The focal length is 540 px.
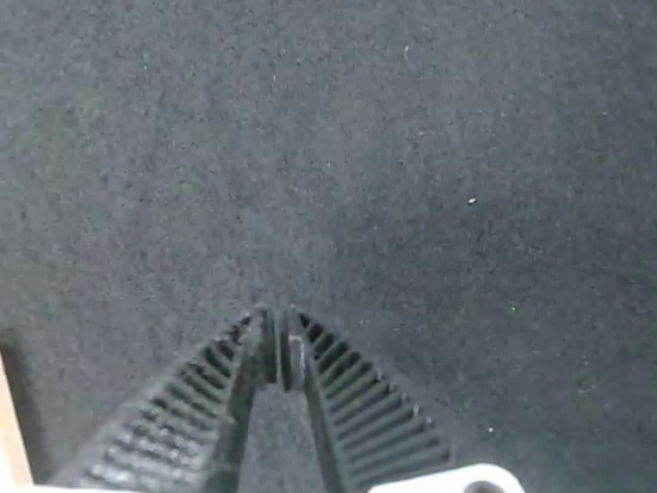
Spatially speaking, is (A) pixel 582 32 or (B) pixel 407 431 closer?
(B) pixel 407 431

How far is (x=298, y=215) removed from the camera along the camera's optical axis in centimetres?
15.4

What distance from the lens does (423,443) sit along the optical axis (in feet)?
0.29

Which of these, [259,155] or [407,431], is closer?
[407,431]

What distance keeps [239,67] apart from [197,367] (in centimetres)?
9.2

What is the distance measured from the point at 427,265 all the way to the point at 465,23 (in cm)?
6.7

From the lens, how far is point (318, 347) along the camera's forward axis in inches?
4.49

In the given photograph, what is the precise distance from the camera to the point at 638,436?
0.14m

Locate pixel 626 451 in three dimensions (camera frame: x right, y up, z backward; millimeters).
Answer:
(79, -55, -146)

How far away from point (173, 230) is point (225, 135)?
0.03 metres

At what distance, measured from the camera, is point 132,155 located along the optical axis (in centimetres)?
15.9

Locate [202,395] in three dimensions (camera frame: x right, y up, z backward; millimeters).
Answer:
(-23, -27, -96)

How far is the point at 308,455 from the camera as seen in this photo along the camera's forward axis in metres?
0.15

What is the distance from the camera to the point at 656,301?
0.15 m

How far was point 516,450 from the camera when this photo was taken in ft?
0.49

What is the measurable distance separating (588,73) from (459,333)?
7.8 centimetres

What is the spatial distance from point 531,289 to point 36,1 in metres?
0.17

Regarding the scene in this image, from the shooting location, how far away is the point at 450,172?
151 mm

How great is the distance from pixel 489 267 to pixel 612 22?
2.88 inches

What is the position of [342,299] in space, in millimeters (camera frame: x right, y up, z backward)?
(4, -15, -153)

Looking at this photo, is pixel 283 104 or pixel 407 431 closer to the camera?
pixel 407 431
